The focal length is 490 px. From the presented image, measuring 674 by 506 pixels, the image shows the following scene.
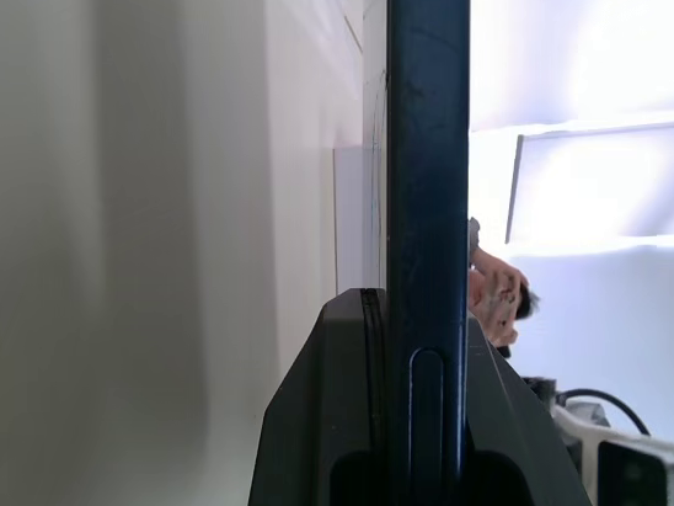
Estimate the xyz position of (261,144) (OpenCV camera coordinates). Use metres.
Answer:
(-0.022, -0.032, 0.142)

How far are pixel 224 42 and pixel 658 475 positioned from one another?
0.832 feet

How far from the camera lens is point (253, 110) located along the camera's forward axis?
0.453 feet

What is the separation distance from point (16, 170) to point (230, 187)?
0.06 metres

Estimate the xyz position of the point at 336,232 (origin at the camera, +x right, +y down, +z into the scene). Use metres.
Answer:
(0.000, -0.010, 0.225)

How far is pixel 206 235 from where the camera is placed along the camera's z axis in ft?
0.37

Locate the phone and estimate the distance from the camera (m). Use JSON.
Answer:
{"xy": [429, 184], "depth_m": 0.059}

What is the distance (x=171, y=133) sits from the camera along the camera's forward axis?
0.10m

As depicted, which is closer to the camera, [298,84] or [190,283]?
[190,283]

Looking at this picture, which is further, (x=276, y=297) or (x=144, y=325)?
(x=276, y=297)

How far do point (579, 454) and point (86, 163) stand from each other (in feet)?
0.89

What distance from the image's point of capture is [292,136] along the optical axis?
0.545 feet

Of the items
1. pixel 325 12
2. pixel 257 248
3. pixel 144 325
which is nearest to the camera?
pixel 144 325

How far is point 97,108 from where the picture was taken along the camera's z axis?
0.266 feet

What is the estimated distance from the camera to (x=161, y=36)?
0.326ft

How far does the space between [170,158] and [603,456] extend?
25.5 centimetres

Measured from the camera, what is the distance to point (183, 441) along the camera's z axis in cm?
10.0

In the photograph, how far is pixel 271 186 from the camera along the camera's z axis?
14.8 centimetres
